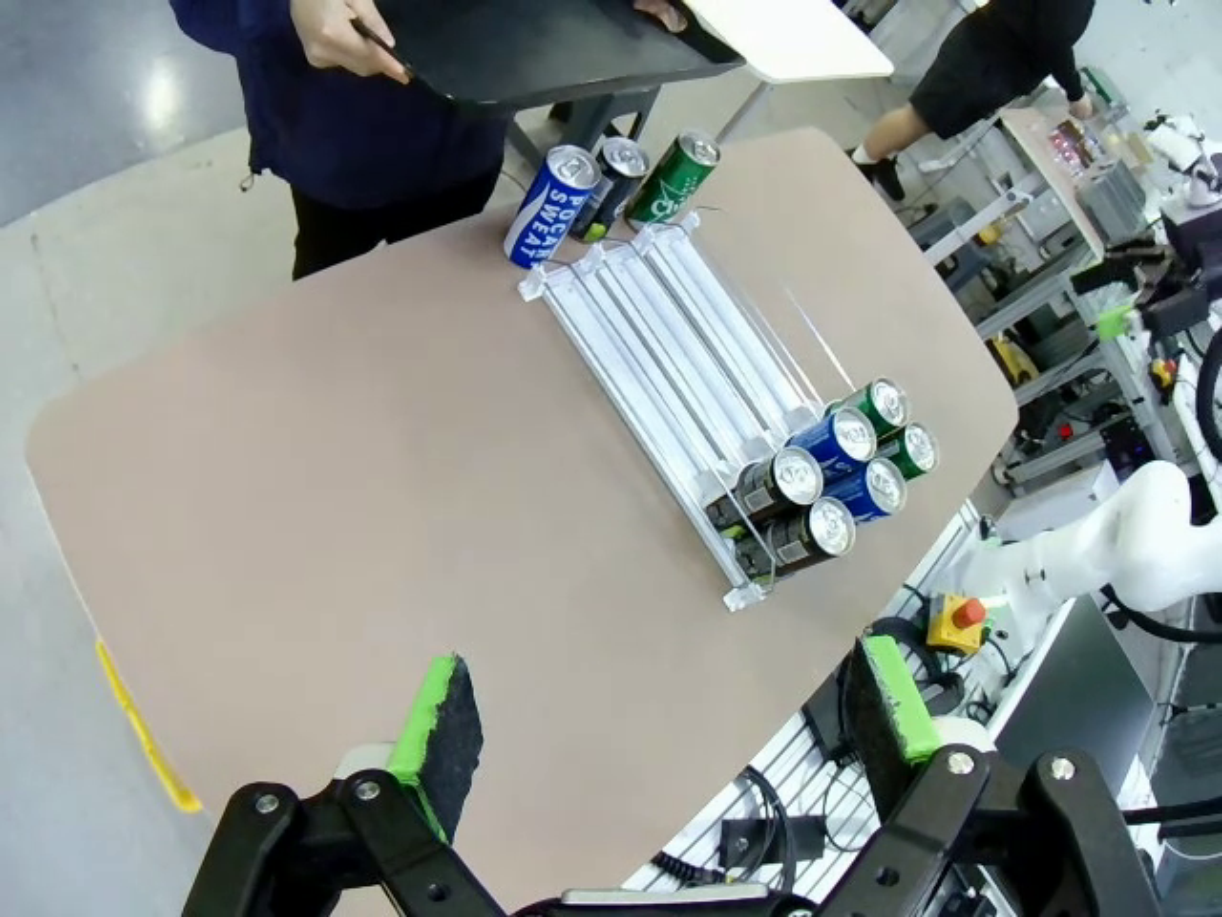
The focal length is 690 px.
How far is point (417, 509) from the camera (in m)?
0.552
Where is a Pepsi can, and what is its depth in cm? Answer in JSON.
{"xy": [566, 180], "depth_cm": 56.9}
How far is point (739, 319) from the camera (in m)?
0.768
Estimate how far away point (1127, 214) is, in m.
1.749
